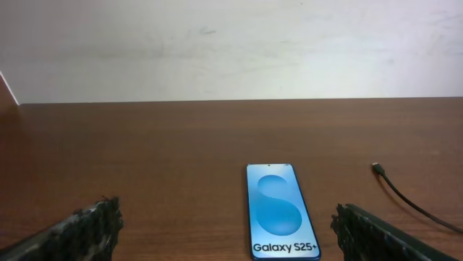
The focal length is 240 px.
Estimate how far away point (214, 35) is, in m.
0.55
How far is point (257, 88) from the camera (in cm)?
61.5
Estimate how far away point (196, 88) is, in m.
0.62
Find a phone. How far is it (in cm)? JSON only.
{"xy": [283, 238], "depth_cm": 26.8}
